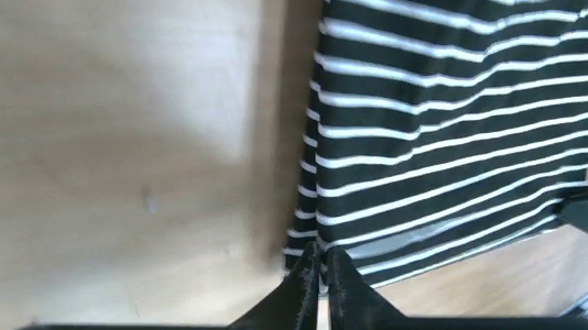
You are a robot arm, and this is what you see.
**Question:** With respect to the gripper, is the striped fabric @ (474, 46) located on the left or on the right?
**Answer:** For the striped fabric @ (474, 46), it's right.

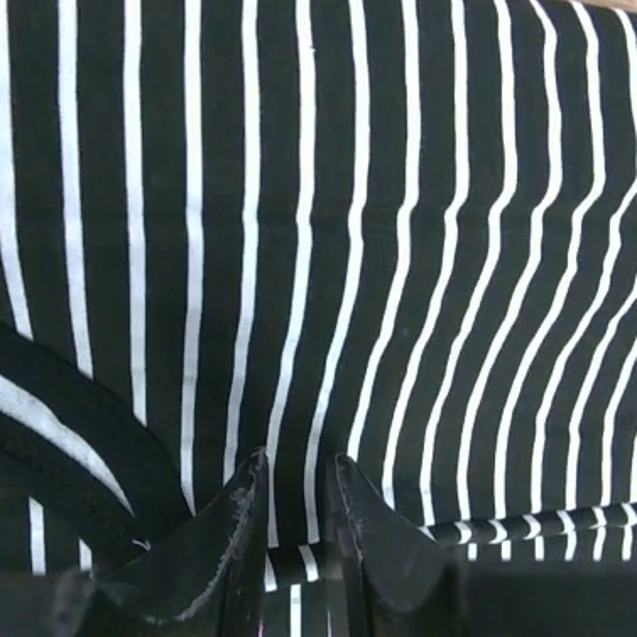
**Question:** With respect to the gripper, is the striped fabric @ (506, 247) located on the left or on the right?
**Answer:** For the striped fabric @ (506, 247), it's right.

